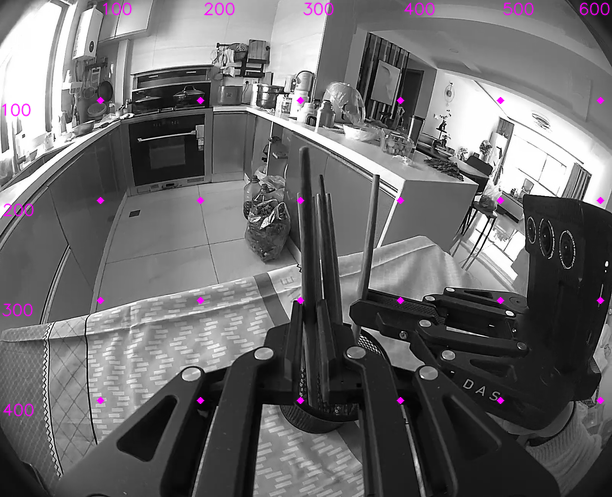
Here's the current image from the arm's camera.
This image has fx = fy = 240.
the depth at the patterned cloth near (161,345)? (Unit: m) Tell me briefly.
About 0.23 meters from the camera.

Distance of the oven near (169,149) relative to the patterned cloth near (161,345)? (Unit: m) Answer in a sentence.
I get 2.18 meters.

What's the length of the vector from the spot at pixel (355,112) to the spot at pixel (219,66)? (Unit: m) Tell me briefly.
~1.70 meters

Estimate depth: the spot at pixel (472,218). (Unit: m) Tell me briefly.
Estimated at 2.12 meters.

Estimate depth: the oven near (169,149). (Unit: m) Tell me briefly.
1.79 meters from the camera.

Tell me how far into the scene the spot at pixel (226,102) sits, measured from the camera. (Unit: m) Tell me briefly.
1.89 meters from the camera.

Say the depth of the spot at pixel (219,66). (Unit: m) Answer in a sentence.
The camera is 1.85 meters from the spot at pixel (219,66).

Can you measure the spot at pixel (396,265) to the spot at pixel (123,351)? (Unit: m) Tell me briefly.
Somewhere around 0.47 meters.

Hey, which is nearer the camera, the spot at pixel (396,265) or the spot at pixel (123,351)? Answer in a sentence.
That would be the spot at pixel (123,351).

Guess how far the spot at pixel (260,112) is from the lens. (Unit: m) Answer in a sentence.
The spot at pixel (260,112) sits about 1.59 meters away.

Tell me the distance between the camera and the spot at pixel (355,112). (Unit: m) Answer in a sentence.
The spot at pixel (355,112) sits about 1.43 meters away.

